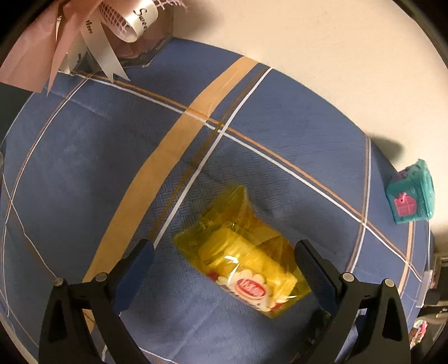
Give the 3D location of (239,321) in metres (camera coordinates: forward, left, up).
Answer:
(0.118, -0.014, -0.112)

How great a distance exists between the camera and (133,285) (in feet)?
0.237

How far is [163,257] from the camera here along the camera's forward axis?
0.406 ft

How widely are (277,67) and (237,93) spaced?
9.8cm

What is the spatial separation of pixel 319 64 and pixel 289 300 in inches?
10.70

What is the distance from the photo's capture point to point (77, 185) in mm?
123

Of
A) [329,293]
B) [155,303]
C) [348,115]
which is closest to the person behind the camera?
[329,293]

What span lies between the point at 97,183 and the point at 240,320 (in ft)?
0.584

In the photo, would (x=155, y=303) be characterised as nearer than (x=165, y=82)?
Yes

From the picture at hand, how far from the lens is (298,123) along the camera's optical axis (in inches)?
6.86

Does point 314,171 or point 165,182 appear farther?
point 314,171

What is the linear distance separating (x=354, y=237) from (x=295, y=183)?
0.338 ft

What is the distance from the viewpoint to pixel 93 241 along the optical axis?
11.5cm

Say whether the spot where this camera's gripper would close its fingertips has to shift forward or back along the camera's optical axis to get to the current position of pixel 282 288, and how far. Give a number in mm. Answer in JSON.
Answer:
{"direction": "back", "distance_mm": 37}

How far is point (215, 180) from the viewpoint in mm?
144

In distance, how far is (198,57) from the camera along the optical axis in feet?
0.601

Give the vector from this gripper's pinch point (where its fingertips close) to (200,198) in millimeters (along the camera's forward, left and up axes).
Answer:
(8, 18, 30)

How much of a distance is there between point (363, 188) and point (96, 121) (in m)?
0.335

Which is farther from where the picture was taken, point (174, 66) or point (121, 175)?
point (174, 66)

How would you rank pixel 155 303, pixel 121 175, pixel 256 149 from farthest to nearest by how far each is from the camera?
pixel 256 149 > pixel 121 175 > pixel 155 303

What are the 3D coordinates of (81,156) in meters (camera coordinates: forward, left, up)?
(0.130, 0.147, 0.037)

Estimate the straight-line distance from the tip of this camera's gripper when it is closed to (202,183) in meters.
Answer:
0.047

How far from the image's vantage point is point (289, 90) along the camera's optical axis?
189 mm

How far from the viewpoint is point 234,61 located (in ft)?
0.621

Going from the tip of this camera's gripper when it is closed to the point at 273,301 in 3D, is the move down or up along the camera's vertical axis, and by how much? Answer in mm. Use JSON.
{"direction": "down", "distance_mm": 36}

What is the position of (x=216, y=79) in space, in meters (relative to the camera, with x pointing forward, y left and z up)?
(0.174, 0.008, 0.135)

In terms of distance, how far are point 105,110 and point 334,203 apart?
0.896 ft
